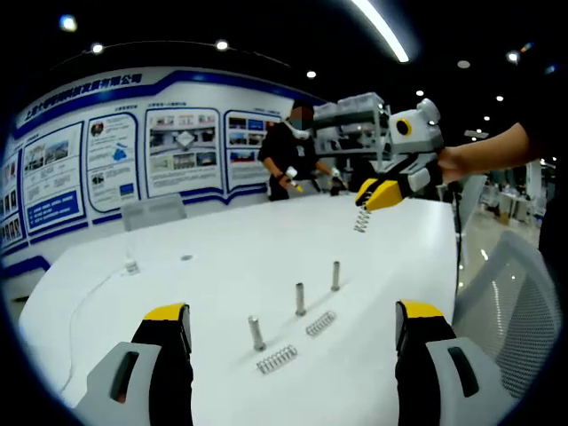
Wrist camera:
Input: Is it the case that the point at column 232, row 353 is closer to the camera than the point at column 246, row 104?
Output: yes
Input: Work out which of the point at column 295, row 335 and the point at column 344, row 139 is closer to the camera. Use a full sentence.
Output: Checking the point at column 295, row 335 against the point at column 344, row 139, the one with less depth is the point at column 295, row 335.
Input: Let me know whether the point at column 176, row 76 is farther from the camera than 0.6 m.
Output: yes
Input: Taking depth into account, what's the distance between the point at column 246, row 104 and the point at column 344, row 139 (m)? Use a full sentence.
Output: Between the point at column 246, row 104 and the point at column 344, row 139, the distance is 1.43 m.
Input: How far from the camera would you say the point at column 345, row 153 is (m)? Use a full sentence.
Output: From the viewpoint of this photo, the point at column 345, row 153 is 2.28 m away.
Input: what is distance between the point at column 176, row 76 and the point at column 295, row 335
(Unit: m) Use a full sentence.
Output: The estimated distance from the point at column 295, row 335 to the point at column 176, row 76 is 2.65 m.
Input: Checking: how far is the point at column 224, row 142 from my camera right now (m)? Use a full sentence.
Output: Relative to the camera, the point at column 224, row 142 sits at a depth of 2.15 m.
